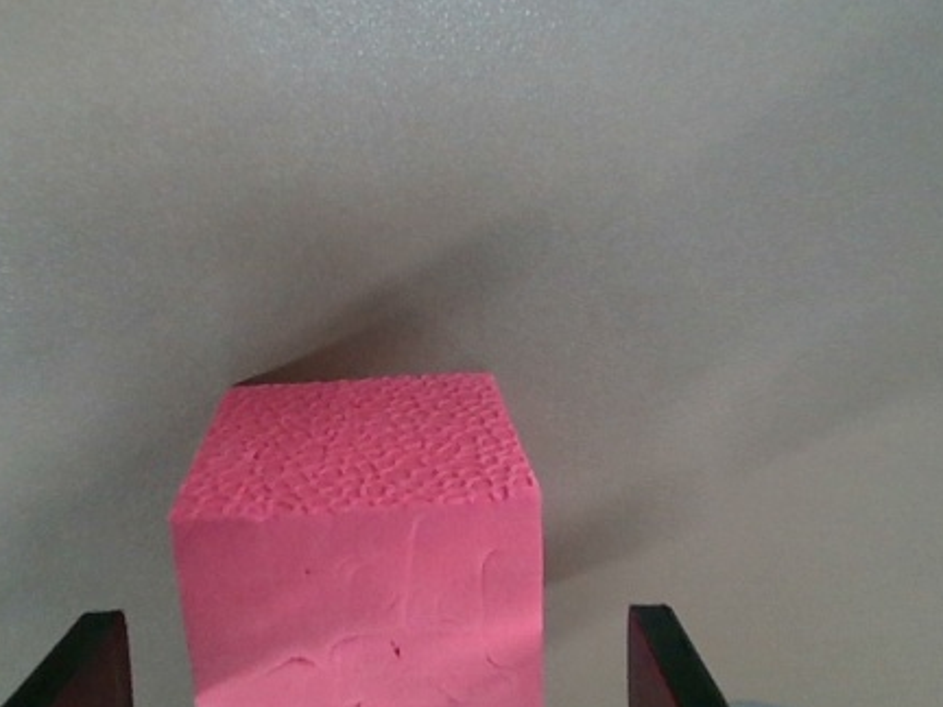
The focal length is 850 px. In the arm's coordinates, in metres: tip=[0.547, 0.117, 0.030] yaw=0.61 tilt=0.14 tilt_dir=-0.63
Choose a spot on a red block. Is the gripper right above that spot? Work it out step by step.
Red block: at (363, 618)
Where the gripper would land: (379, 623)
Gap right in the picture ≈ -0.001 m
Gap up in the picture ≈ 0.016 m
Picture right, in the arm's axes = (cos(yaw), sin(yaw)) = (cos(0.61), sin(0.61)) = (0.820, 0.573)
Picture up, in the arm's axes = (-sin(yaw), cos(yaw)) = (-0.573, 0.820)
Move = gap right × picture right + gap up × picture up = -0.001 × (0.820, 0.573) + 0.016 × (-0.573, 0.820) = (-0.010, 0.013) m
New position = tip + move = (0.547, 0.117) + (-0.010, 0.013) = (0.537, 0.130) m
Length of the move = √((-0.010)² + 0.013²) = 0.016 m
Lined up (within 0.02 m)? 0.016 < 0.02, so yes
